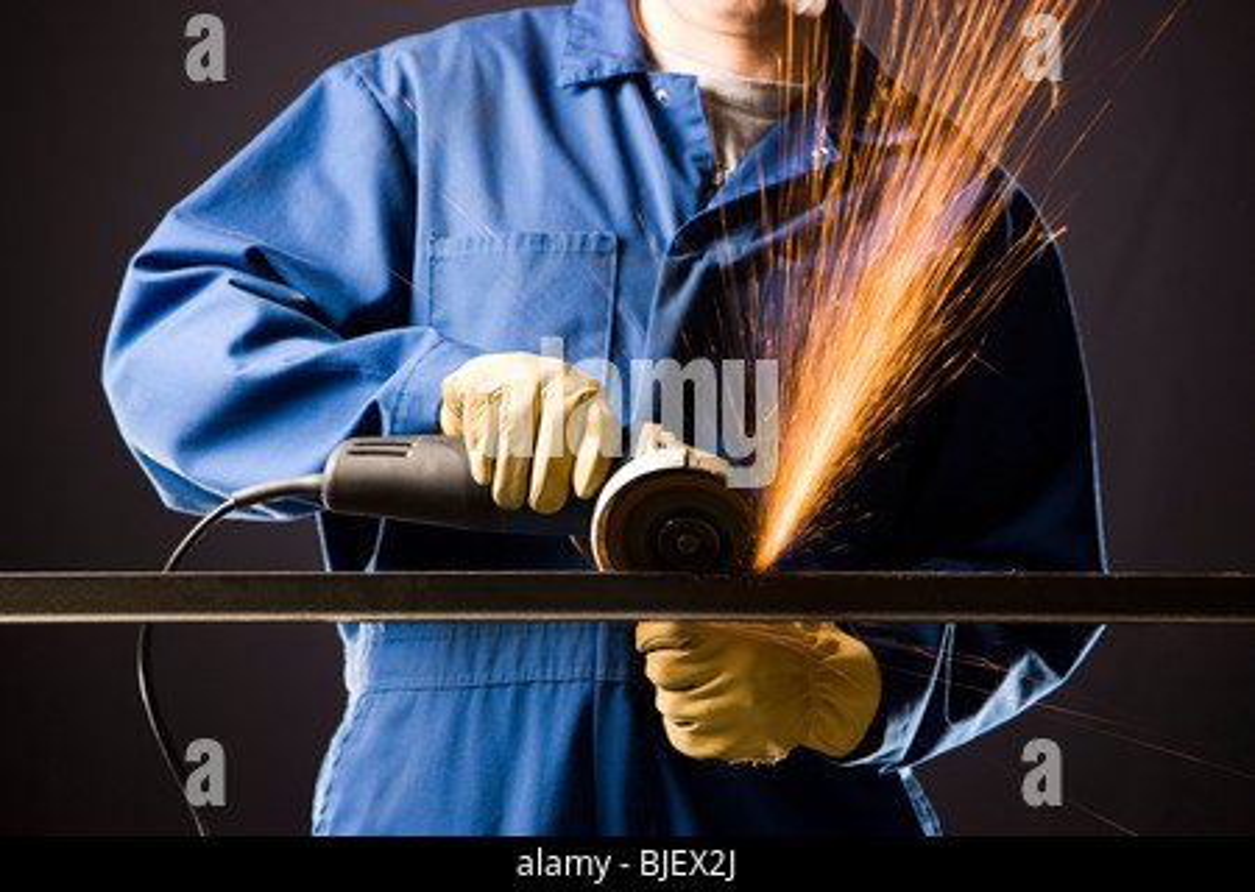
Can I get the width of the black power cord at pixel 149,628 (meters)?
0.007 m
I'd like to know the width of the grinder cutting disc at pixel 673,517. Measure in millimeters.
96 mm
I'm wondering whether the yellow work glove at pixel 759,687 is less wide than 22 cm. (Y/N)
Y
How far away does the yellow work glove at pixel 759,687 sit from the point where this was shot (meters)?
1.420 m
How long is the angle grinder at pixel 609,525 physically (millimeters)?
268 mm
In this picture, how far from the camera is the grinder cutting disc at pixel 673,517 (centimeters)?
120.9 cm
